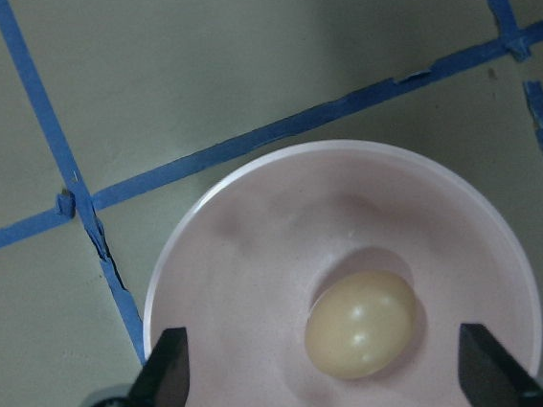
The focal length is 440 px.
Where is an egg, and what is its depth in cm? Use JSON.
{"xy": [360, 325], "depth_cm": 19.6}
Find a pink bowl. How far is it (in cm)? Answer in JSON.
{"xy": [315, 213], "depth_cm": 21.6}
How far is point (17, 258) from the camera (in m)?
0.238
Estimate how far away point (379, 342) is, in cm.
19.7
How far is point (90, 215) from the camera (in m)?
0.235
